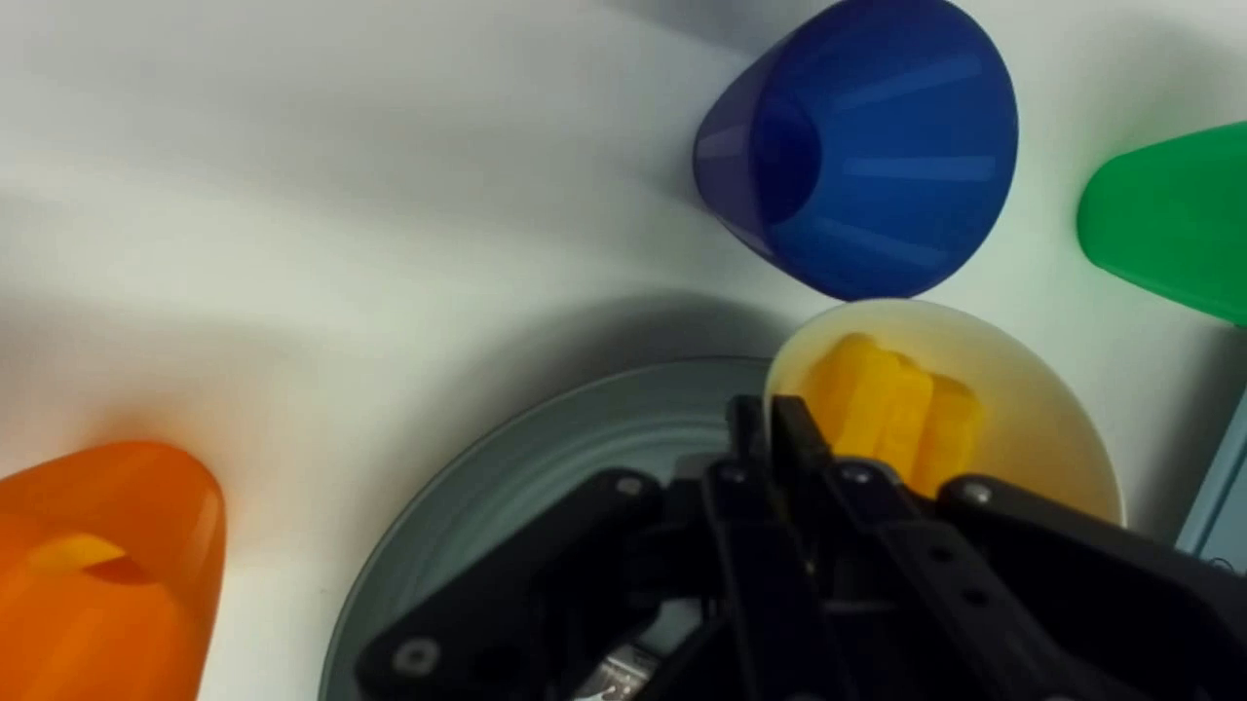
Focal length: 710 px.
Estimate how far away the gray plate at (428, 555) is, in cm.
22.4
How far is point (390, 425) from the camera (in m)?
0.250
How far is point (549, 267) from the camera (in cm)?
25.0
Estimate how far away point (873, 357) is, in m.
0.180
